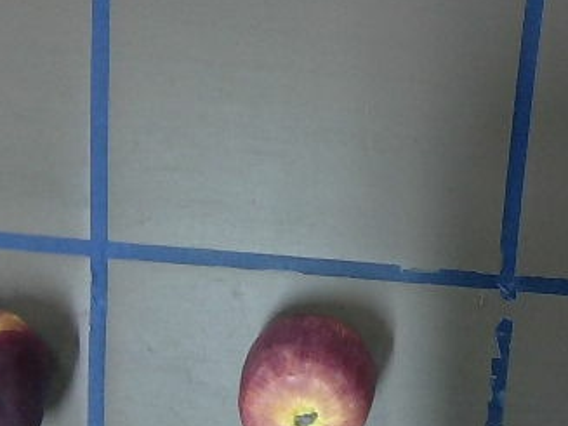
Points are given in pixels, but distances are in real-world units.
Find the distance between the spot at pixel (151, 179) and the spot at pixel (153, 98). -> 1.8 inches.
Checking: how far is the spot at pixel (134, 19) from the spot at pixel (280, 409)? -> 9.0 inches.
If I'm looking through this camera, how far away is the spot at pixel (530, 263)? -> 18.0 inches.
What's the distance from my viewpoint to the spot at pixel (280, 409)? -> 16.7 inches.
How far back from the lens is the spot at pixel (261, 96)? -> 18.2 inches.
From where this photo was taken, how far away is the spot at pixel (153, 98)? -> 18.5 inches.
